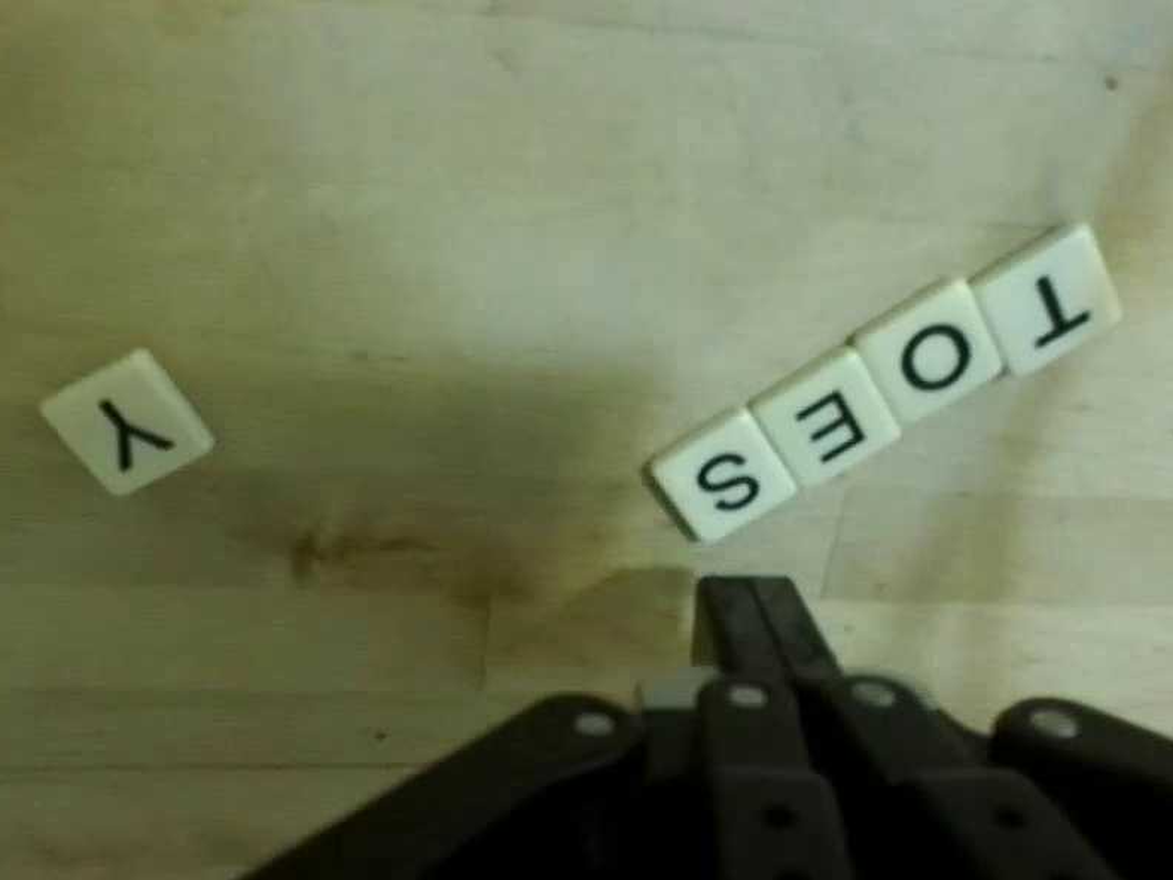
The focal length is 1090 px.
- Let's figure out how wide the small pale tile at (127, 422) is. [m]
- about 0.019 meters
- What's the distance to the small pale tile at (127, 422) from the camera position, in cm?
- about 16.6 centimeters
